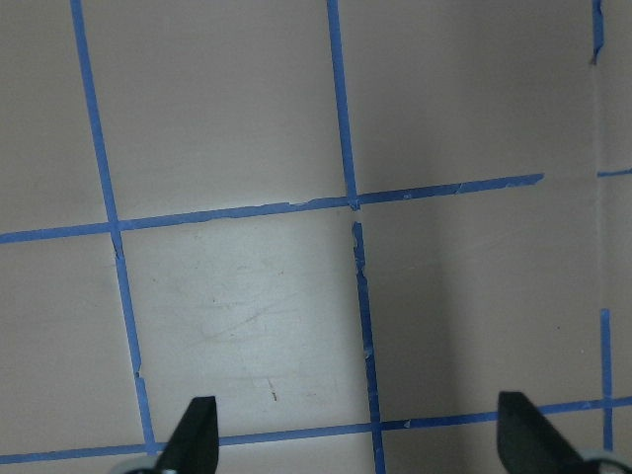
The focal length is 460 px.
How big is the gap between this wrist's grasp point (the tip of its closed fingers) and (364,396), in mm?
335

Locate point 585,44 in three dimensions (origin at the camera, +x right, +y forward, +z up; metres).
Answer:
(0.249, 0.426, 0.181)

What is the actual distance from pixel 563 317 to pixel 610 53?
25.6cm

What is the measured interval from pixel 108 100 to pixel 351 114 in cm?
23.3

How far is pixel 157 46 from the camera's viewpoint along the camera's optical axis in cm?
43.1

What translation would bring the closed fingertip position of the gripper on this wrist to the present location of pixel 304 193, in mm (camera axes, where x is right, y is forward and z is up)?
(-26, 288, 102)

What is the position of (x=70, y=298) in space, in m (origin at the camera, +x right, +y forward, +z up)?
(-0.252, 0.466, -0.061)

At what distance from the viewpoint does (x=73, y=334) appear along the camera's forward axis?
1.544 ft

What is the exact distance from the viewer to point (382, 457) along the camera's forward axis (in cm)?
48.5

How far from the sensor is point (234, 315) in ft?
1.530

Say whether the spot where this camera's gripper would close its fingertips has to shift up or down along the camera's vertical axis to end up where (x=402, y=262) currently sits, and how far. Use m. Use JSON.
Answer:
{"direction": "up", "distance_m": 0.034}

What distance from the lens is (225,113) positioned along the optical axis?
1.438 ft

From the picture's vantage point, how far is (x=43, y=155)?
446 mm

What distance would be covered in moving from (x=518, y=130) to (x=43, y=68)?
457 millimetres

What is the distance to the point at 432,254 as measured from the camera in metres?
0.455

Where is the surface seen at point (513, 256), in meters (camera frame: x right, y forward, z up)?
(0.193, 0.454, -0.017)

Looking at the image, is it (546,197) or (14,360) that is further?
(14,360)

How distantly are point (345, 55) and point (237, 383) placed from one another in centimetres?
34.4

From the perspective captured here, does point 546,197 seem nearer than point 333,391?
Yes

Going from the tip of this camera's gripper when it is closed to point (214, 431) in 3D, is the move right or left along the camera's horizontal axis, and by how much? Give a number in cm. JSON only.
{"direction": "left", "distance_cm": 4.5}

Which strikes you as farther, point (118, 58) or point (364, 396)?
point (364, 396)

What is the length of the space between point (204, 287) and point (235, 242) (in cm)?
5.6

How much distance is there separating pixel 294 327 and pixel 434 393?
0.161 meters

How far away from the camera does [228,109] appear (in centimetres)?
43.8

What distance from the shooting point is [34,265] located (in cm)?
46.1
